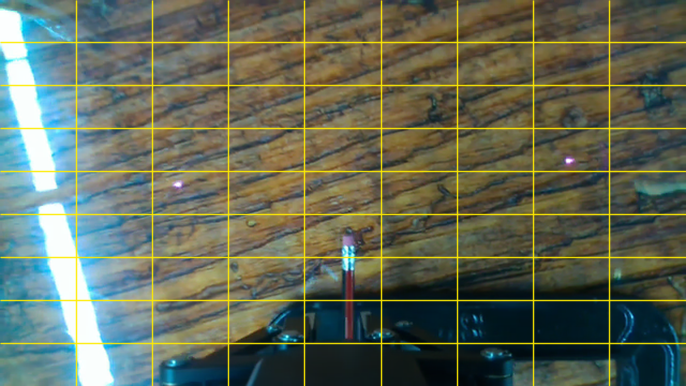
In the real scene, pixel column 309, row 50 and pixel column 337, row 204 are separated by 10.7 cm, point to point.
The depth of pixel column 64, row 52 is 32.7 cm.
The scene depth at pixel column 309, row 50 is 33.2 cm.
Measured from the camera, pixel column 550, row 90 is 33.9 cm away.
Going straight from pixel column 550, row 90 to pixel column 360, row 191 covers 15.0 cm.
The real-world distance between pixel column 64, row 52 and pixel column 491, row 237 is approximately 31.9 cm.
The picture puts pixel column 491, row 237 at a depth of 34.3 cm.
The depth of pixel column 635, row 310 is 33.7 cm.
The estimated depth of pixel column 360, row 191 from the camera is 33.9 cm.
